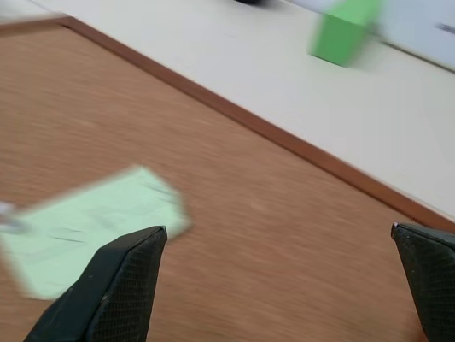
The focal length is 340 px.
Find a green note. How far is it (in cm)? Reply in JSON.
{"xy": [67, 227], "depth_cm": 14.8}
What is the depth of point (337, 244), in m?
0.18
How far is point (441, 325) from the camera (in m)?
0.08
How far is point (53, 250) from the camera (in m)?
0.14
